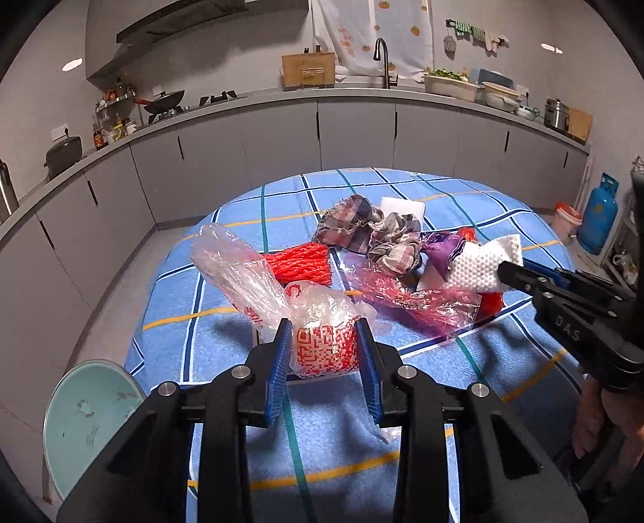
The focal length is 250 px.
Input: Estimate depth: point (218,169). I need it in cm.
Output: 132.0
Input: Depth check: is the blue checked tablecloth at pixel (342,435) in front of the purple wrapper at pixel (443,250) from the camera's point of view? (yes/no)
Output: yes
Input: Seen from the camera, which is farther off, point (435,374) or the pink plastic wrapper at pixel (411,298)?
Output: pink plastic wrapper at pixel (411,298)
